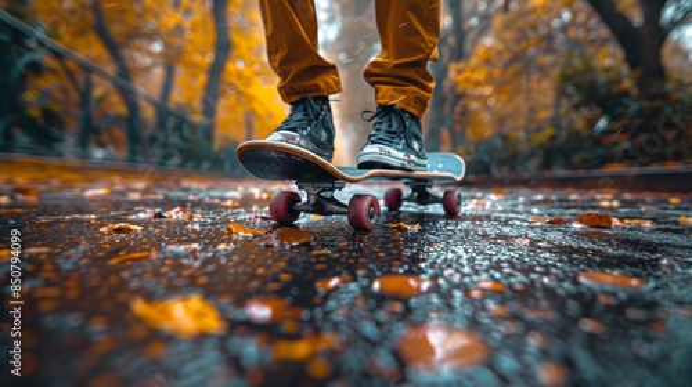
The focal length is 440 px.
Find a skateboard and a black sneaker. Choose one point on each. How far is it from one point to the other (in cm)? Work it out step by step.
Skateboard: at (338, 178), depth ≈ 78.5 cm
Black sneaker: at (309, 126), depth ≈ 82.0 cm
Gap in the image plane ≈ 11.3 cm
Depth gap = 82.0 − 78.5 = 3.5 cm
Total distance = √(gap in the image plane² + depth gap²) = √(11.3² + 3.5²) = 11.8 cm
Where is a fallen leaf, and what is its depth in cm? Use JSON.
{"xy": [180, 315], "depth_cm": 38.5}
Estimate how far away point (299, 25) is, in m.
0.826
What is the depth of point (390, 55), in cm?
90.9
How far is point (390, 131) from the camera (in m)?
0.874
